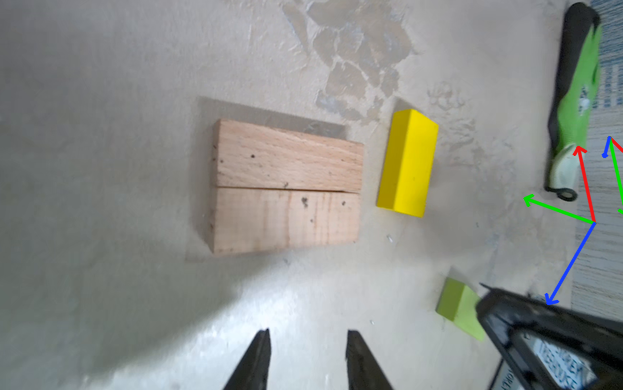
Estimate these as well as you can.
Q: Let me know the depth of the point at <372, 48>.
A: 14.7 cm
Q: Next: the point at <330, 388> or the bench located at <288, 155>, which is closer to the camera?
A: the bench located at <288, 155>
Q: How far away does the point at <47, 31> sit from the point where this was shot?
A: 7.5 cm
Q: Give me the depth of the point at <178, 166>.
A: 9.8 cm
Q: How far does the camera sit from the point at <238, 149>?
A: 9.6 cm
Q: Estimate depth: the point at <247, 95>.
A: 11.0 cm
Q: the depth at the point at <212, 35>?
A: 10.0 cm
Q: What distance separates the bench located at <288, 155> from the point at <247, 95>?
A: 3.3 cm
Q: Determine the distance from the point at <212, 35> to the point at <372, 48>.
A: 9.5 cm
